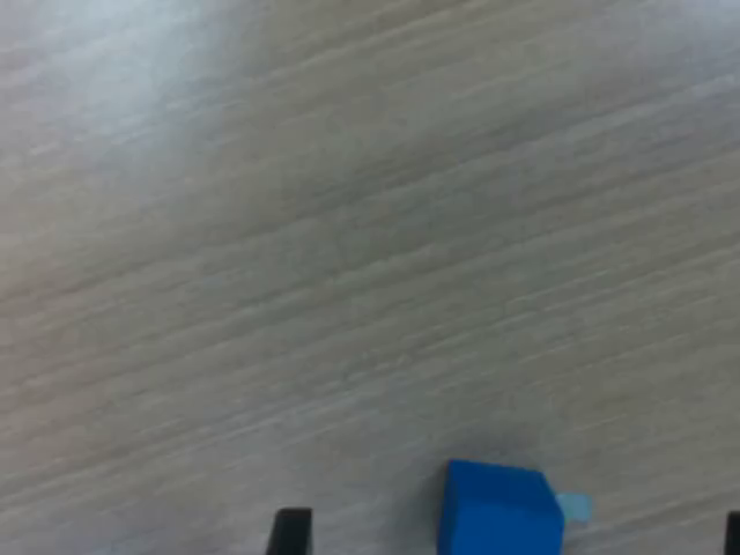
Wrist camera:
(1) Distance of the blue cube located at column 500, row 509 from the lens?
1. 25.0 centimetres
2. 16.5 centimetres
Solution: 2
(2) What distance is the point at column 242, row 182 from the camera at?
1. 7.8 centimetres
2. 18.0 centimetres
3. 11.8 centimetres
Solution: 2
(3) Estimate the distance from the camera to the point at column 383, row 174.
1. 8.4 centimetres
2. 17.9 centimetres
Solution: 2
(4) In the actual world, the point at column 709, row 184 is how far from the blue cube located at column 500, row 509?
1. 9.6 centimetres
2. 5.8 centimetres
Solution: 1
